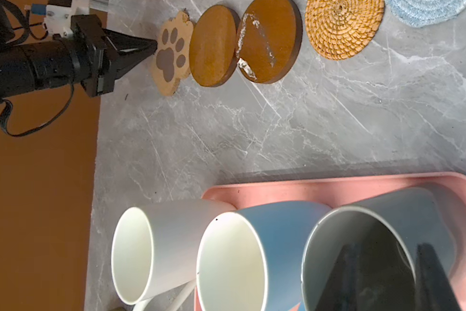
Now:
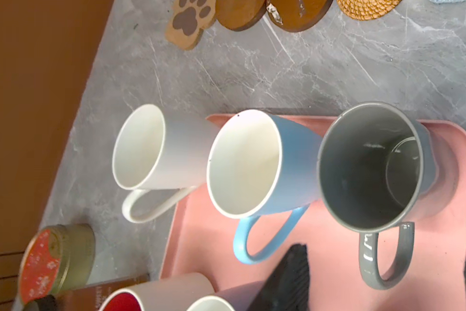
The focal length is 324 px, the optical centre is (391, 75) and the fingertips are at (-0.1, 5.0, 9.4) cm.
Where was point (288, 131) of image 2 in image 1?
[271, 231]
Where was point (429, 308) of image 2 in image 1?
out of view
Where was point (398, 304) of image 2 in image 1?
out of view
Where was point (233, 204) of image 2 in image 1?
out of view
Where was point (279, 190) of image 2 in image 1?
[272, 299]
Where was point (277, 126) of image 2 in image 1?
[253, 226]
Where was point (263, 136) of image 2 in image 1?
[244, 239]
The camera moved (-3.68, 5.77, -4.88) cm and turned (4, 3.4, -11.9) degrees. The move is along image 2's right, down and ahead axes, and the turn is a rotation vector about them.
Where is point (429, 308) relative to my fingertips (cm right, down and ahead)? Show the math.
Match in image 1: out of view, so can't triangulate
Depth ≈ 28.1 cm
Right of the camera ≈ 3.3 cm
Down from the camera ≈ 18.9 cm
Offset = (right, down, depth) − fingertips = (3.3, 18.9, 28.1) − (-0.1, 5.0, 9.4) = (3.4, 13.9, 18.7) cm
Would the fingertips close on that exact spot? no
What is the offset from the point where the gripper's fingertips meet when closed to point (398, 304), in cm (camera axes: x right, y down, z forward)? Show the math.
Match in image 1: out of view, so can't triangulate
Depth ≈ 29.2 cm
Right of the camera ≈ 0.6 cm
Down from the camera ≈ 19.3 cm
Offset = (right, down, depth) − fingertips = (0.6, 19.3, 29.2) − (-0.1, 5.0, 9.4) = (0.7, 14.3, 19.8) cm
Would the fingertips close on that exact spot? no
